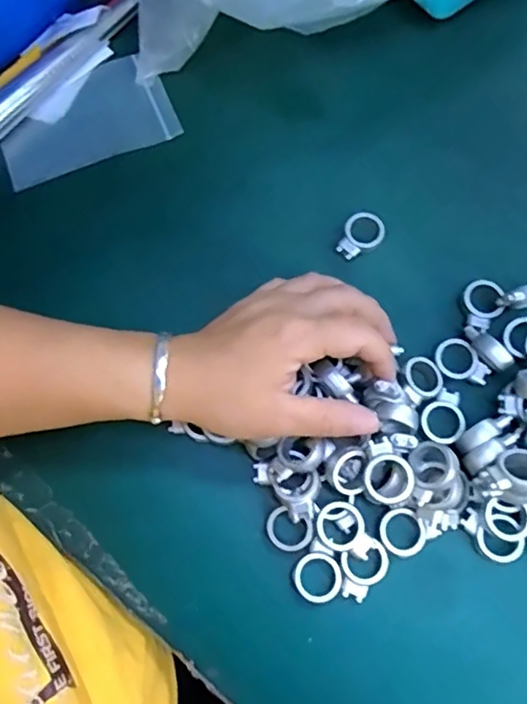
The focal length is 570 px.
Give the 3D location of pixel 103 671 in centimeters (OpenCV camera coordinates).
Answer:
(-8.1, 16.1, 29.1)

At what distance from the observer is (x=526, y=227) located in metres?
0.388

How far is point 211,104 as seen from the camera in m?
0.409

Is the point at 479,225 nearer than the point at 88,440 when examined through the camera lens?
No

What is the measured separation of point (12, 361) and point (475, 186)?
314 mm

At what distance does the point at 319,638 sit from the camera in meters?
0.318

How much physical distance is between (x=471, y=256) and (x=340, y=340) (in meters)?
0.142

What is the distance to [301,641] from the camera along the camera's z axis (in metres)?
0.317

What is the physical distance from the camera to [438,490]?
1.015 feet

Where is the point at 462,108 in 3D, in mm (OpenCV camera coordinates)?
(142, -173, 405)

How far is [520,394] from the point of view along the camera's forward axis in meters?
0.334

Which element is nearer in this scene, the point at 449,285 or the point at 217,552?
the point at 217,552

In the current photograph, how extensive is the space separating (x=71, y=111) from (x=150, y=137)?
0.065 metres

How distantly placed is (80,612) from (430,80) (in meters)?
0.412

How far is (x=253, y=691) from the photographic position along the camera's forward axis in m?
0.313

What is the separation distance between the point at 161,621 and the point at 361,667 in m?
0.113

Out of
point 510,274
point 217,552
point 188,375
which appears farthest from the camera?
point 510,274

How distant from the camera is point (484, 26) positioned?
430 millimetres

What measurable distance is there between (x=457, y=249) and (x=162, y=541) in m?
0.265

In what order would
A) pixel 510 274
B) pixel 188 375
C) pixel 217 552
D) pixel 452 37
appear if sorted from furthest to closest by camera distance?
pixel 452 37 > pixel 510 274 > pixel 217 552 > pixel 188 375

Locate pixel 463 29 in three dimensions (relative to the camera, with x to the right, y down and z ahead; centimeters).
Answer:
(15.1, -24.3, 42.8)

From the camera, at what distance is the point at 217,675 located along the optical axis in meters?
0.315

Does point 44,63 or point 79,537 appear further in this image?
point 44,63
